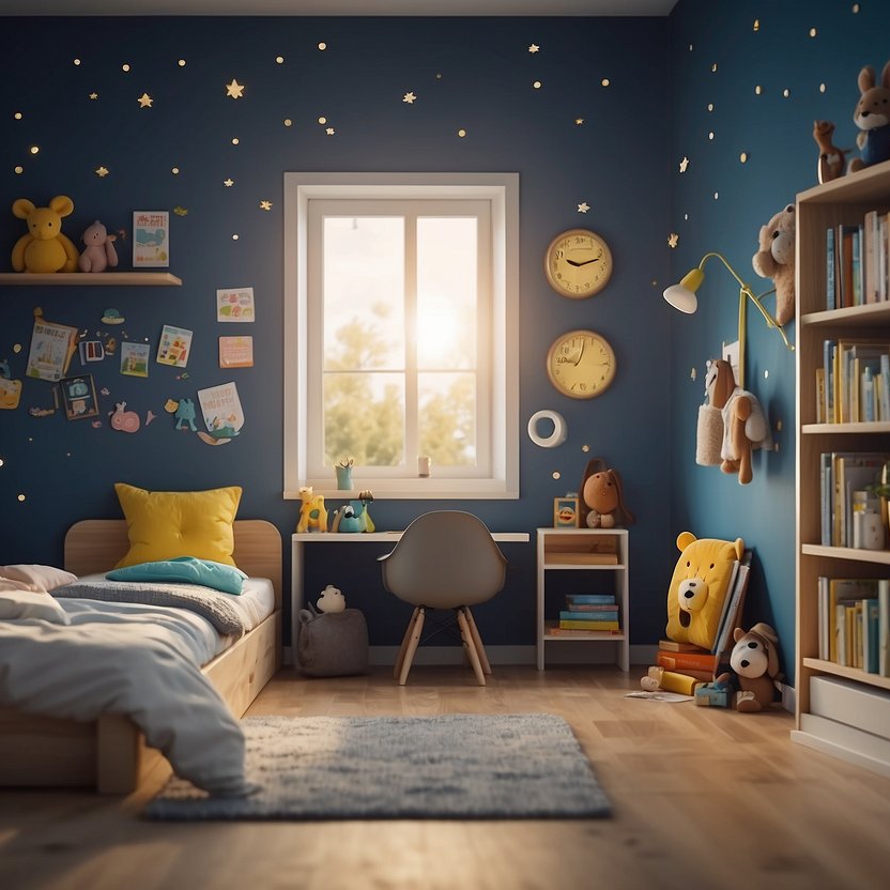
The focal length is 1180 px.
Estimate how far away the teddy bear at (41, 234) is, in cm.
486.7
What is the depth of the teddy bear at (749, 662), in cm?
398.2
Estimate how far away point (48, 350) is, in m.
5.004
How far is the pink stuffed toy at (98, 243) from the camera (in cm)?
491.4
